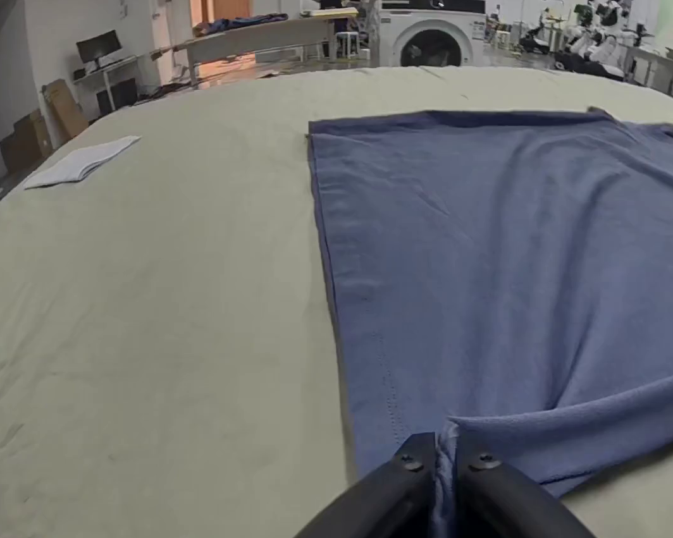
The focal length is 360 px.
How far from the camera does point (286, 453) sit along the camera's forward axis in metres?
0.15

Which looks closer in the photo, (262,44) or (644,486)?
(644,486)

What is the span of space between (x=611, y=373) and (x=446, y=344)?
9.5 centimetres

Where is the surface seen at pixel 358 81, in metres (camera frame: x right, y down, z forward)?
(0.027, -0.417, 0.737)

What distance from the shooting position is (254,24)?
4.916 ft

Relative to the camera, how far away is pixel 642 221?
24.2 cm

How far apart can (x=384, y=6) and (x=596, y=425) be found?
2.05 meters

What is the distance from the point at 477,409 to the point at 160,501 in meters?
0.16

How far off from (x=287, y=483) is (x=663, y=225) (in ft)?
1.20

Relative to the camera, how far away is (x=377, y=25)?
1.67 m

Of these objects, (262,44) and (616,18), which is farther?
(616,18)

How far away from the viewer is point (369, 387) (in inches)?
6.65

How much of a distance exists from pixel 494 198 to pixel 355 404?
0.717ft

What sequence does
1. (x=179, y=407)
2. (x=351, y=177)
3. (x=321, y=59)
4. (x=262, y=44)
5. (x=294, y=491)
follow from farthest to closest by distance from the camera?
(x=321, y=59)
(x=262, y=44)
(x=351, y=177)
(x=179, y=407)
(x=294, y=491)

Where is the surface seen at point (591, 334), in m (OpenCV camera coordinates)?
(0.145, 0.039, 0.168)

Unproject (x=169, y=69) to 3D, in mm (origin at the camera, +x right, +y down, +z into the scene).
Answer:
(-3156, -3390, 5407)

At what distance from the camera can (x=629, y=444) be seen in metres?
0.09

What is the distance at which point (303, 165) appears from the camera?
377 mm

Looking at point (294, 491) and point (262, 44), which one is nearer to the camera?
point (294, 491)

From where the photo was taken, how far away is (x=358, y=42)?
16.520 ft

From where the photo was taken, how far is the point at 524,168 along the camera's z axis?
332mm

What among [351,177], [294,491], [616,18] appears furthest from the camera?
[616,18]

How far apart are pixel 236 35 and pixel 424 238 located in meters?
1.73
